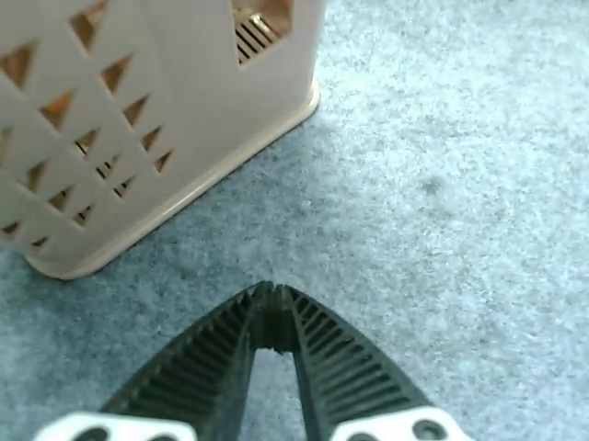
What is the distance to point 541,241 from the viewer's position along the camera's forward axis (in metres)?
0.179

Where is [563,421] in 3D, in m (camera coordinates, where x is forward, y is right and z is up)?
(0.154, 0.096, -0.074)

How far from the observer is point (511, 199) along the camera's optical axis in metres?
0.185

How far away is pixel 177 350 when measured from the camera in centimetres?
9.8

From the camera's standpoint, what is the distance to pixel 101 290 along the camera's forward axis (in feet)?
0.514

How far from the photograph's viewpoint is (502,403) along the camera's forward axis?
155 mm

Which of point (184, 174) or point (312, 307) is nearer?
point (312, 307)

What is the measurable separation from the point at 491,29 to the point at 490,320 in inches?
6.02

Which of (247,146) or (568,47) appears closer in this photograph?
(247,146)

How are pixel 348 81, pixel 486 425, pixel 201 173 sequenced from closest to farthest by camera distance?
pixel 486 425, pixel 201 173, pixel 348 81

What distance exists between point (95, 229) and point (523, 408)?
0.173 meters

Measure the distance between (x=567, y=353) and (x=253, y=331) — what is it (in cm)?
12.9

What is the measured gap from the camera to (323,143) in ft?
0.614

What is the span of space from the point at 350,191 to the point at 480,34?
118 mm

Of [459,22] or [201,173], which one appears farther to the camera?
[459,22]

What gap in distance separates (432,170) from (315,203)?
56 mm

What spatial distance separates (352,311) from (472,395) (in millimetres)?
53

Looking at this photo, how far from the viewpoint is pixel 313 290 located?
0.165 m

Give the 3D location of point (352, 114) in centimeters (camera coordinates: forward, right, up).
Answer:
(19.4, 2.2, 5.1)

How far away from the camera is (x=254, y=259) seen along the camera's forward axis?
0.166m

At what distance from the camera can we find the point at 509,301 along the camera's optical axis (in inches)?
6.63

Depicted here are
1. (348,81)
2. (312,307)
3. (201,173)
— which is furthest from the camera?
(348,81)

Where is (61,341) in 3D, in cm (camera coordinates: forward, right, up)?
(15.0, -8.8, -4.3)
